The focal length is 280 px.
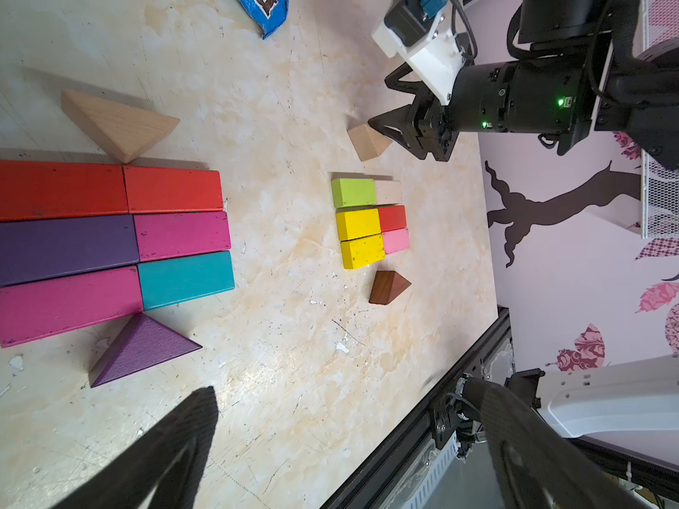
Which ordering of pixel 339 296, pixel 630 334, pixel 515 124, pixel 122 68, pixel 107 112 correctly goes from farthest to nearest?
pixel 630 334, pixel 339 296, pixel 515 124, pixel 122 68, pixel 107 112

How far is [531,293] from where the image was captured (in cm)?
69.3

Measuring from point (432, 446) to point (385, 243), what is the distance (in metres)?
0.31

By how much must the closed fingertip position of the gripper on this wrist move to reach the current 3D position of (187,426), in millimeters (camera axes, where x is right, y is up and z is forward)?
(-47, 0, -10)

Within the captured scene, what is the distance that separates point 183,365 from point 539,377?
45.7 cm

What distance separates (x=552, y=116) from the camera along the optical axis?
0.742 ft

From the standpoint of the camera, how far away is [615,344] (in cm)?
60.0

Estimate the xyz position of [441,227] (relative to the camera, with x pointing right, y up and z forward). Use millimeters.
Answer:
(183, 46, 500)

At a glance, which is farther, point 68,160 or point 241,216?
point 241,216

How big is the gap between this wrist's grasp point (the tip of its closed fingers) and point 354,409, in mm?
268

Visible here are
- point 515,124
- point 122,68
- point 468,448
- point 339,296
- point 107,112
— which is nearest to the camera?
point 107,112

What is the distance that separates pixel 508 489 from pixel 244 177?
247 millimetres

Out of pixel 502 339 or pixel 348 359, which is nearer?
pixel 348 359

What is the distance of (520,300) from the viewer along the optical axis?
0.71 metres

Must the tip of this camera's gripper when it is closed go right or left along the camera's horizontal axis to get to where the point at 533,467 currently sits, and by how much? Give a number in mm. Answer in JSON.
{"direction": "right", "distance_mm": 47}

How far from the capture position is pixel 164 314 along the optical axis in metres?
0.21

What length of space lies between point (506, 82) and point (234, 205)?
0.840 feet

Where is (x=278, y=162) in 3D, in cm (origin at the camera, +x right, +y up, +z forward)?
(-5.8, 8.4, 27.4)

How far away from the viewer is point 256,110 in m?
0.26

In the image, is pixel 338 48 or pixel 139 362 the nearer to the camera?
pixel 139 362

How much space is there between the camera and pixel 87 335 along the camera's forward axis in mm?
178

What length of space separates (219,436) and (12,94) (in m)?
0.24

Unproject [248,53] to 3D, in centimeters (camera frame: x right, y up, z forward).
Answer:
(-8.2, 17.1, 25.4)

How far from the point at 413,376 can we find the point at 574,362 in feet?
1.65

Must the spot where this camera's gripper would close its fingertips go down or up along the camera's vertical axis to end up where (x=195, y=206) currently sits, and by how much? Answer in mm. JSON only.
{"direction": "up", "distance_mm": 80}

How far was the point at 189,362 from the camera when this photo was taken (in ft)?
0.71

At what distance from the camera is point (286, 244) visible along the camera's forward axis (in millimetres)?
277
